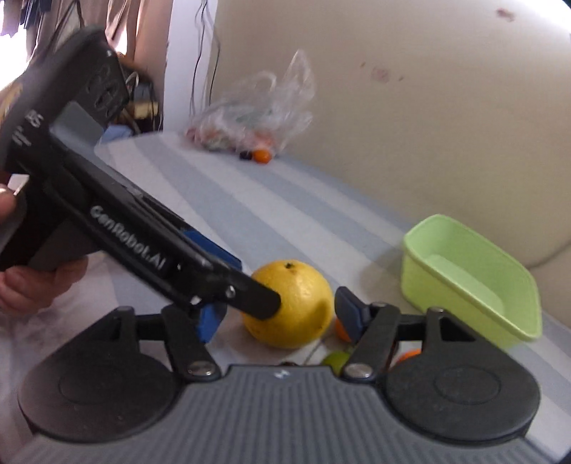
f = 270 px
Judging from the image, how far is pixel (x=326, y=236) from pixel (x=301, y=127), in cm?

Between pixel (x=326, y=236) and pixel (x=301, y=127), the distance is 28.2 cm.

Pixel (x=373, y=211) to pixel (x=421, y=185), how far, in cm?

The straight-line distance between pixel (x=373, y=211) and pixel (x=421, y=185) is 9.7 cm.

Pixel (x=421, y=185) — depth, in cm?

The range from the camera to pixel (x=421, y=185) is 38.9 cm.

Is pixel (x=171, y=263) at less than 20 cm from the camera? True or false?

True

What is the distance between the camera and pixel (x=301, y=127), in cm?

The camera sees pixel (x=301, y=127) at a depth of 49.8 cm.

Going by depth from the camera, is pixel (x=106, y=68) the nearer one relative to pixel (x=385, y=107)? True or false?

True

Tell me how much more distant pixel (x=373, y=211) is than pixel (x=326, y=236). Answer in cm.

Behind pixel (x=326, y=236), at a greater camera distance, sits pixel (x=373, y=211), by 9.3 cm.

